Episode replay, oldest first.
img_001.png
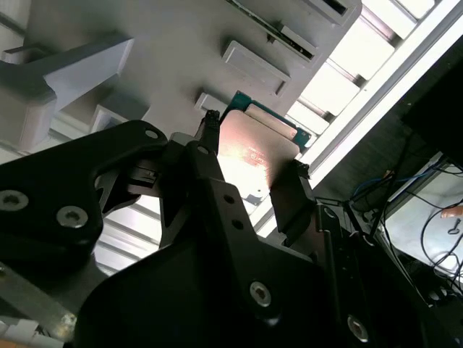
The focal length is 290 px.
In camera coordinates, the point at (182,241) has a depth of 78 mm.
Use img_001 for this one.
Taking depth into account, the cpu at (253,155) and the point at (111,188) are 74 mm apart.
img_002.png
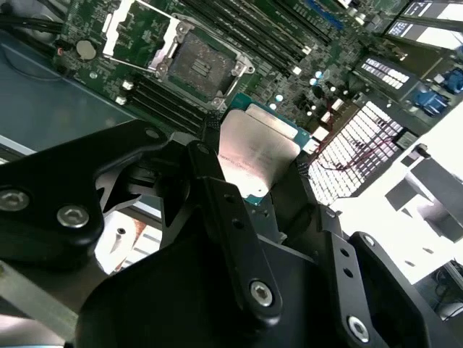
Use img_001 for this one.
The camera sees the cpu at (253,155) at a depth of 146 mm.
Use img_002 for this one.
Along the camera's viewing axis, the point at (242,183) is 156 mm out.
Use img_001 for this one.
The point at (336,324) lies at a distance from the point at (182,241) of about 43 mm.
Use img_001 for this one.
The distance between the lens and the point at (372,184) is 1183 mm.
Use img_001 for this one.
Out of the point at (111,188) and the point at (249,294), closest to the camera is the point at (249,294).
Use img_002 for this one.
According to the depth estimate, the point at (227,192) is 89 mm from the camera.
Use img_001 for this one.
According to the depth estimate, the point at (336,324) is 65 mm from the camera.
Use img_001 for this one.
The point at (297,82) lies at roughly 244 mm from the camera.
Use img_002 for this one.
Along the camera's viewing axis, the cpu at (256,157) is 149 mm out.
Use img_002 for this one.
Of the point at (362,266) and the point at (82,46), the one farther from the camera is the point at (82,46).
